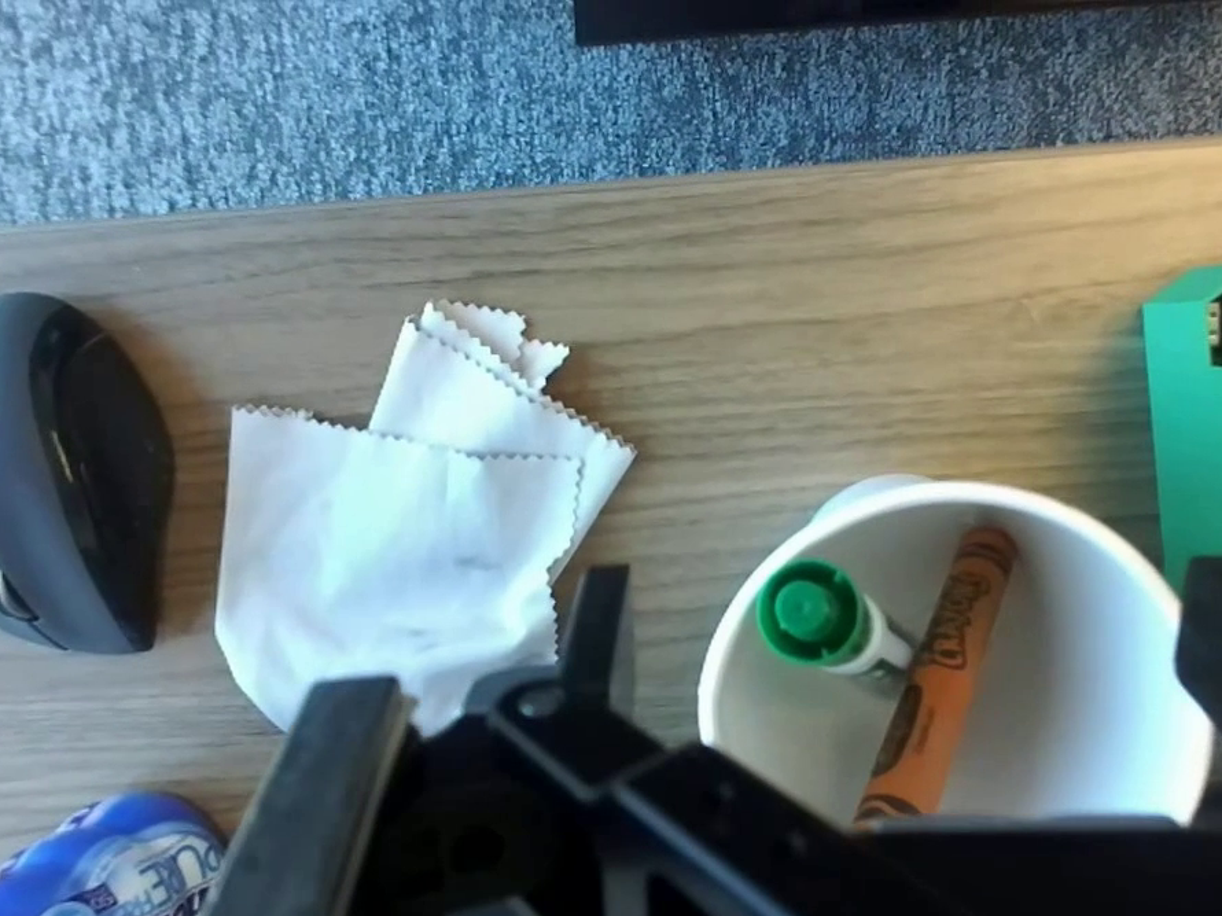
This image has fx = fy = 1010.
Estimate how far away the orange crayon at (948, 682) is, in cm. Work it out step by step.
Physical span ≈ 1.4 cm
Edges: (911, 668), (974, 692)
Span in the image = √((974 − 911)² + (692 − 668)²) = 67 px
Distance from the camera = focal length × physical span ÷ span in the image = 1010 × 1.4 ÷ 67 = 21.1 cm
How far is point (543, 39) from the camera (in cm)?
98.2
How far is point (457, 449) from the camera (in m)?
0.286
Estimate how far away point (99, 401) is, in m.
0.284
